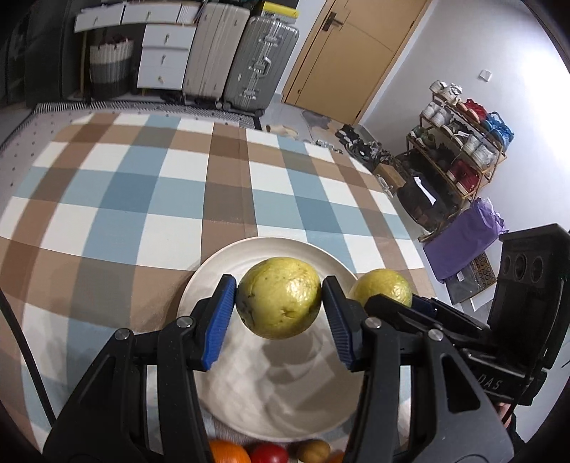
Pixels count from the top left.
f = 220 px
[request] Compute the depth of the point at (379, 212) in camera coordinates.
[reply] 40 centimetres
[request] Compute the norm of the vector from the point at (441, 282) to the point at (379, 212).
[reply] 124 centimetres
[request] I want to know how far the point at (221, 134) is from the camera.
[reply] 36 centimetres
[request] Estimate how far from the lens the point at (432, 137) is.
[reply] 124 centimetres
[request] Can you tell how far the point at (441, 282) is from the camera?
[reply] 114 centimetres
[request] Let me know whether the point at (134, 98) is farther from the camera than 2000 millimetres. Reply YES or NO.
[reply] NO
